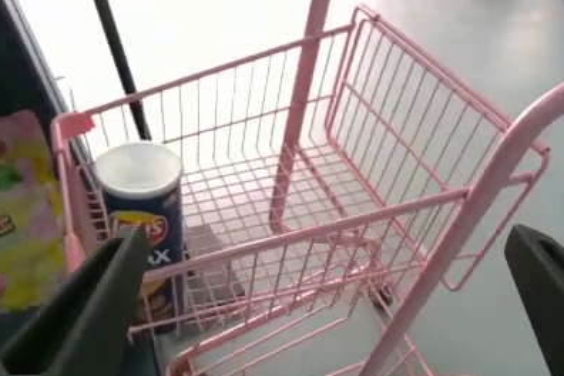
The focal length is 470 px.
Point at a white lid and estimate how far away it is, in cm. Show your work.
Position in the image: (140, 167)
Endpoints: (94, 170), (181, 170)
Apparent size = 181 - 94 = 87 px
Actual size ≈ 6.7 cm
Depth = focal length · actual size / apparent size = 470 · 6.7 / 87 = 36.2 cm
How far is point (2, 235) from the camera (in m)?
0.578
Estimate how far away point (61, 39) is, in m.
2.102
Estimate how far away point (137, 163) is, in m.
0.374
